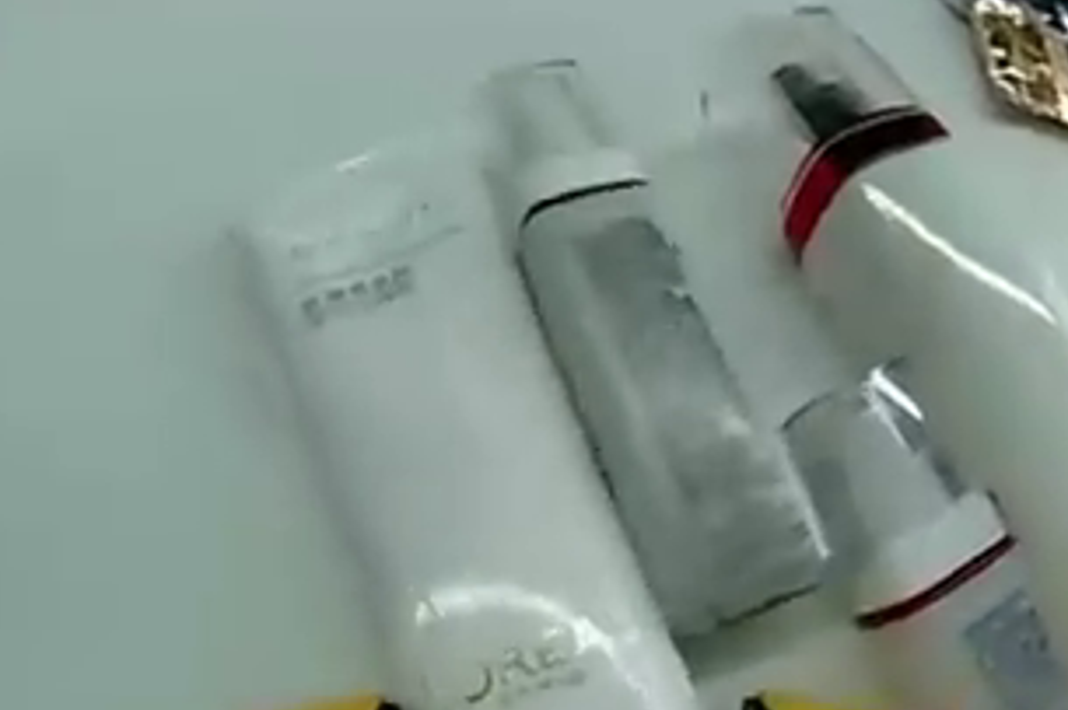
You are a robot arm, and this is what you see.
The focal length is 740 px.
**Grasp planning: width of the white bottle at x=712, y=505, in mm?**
About 27 millimetres, judging by the image.

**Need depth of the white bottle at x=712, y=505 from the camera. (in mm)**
Approximately 115 millimetres.

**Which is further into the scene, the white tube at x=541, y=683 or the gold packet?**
The farther one is the gold packet.

